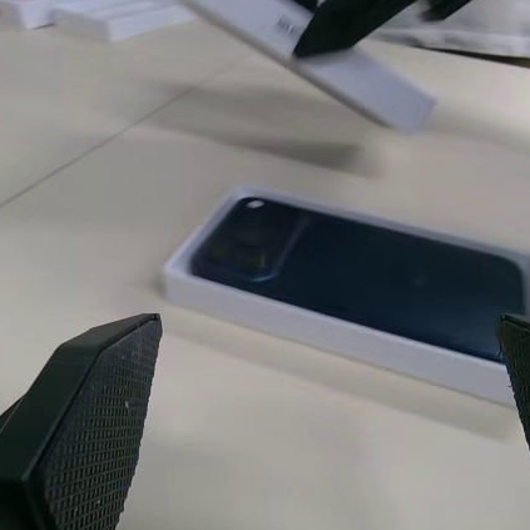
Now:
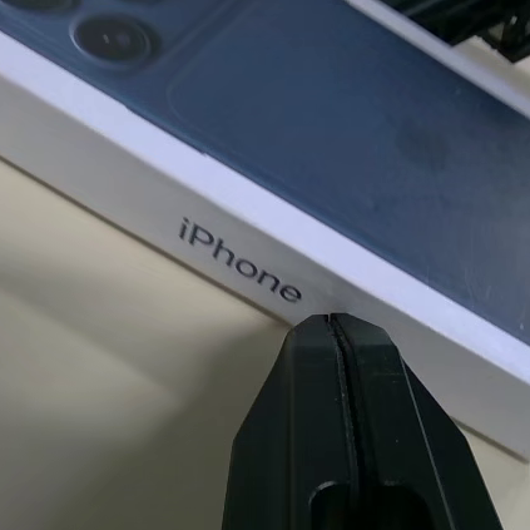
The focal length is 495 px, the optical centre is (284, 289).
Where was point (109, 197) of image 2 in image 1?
[270, 316]
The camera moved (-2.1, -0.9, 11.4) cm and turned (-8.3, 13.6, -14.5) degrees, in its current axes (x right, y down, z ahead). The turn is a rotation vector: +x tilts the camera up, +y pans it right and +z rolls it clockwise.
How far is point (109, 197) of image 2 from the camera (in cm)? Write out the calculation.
In image 1: (270, 316)
Lens distortion: small
Corrected for the turn = (270, 316) rotated by (8.3, -13.6, 14.5) degrees = (153, 224)
Disparity in x = 153 − 109 = 44 px
Pixels from centre = 153 − 284 = -131 px
Depth = (focal length × move right − pixels from centre × move ahead) ÷ disparity = (495 × (-2.1) − (-131) × 11.4) ÷ 44 = (-1039.5 − (-1493.4)) ÷ 44 = 453.9 ÷ 44 = 10.3 cm
